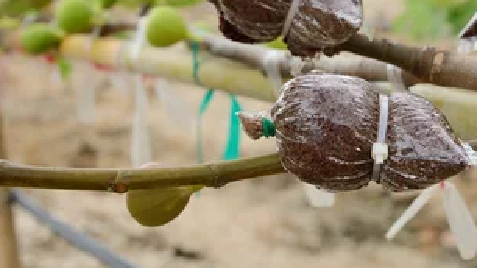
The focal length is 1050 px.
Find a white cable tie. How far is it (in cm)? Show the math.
Pixel: (381, 139)
Edges: (376, 181), (385, 95)
Apparent size = √((385 − 376)² + (181 − 95)²) = 86 px
Real size ≈ 3.5 cm
Distance = focal length × real size ÷ apparent size = 1050 × 3.5 ÷ 86 = 42.7 cm
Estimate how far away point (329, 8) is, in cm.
47.3
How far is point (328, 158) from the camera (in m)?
0.436
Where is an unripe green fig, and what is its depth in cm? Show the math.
Pixel: (158, 204)
Edges: (128, 211), (198, 189)
Apparent size = √((198 − 128)² + (211 − 189)²) = 73 px
Real size ≈ 3.4 cm
Distance = focal length × real size ÷ apparent size = 1050 × 3.4 ÷ 73 = 48.9 cm
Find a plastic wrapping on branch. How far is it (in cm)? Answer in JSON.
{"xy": [359, 136], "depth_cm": 43.5}
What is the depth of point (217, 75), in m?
0.692
